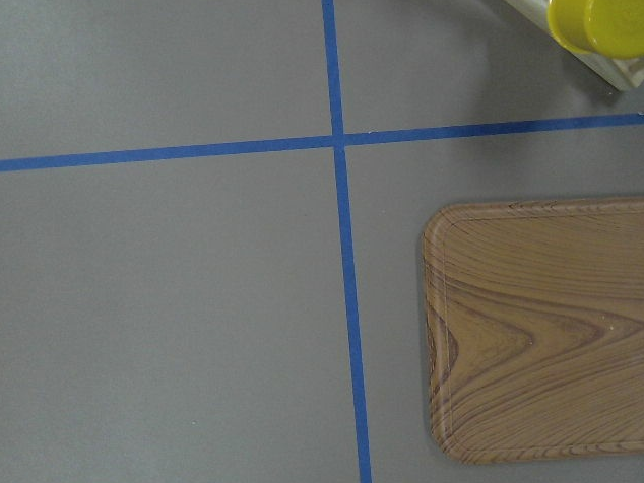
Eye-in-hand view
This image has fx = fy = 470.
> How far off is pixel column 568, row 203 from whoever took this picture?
About 0.396 meters.
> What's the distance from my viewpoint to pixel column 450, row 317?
About 0.392 meters.
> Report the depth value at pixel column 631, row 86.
About 0.398 meters.
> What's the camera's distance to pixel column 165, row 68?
About 0.405 meters.
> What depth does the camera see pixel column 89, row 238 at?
About 0.403 meters.
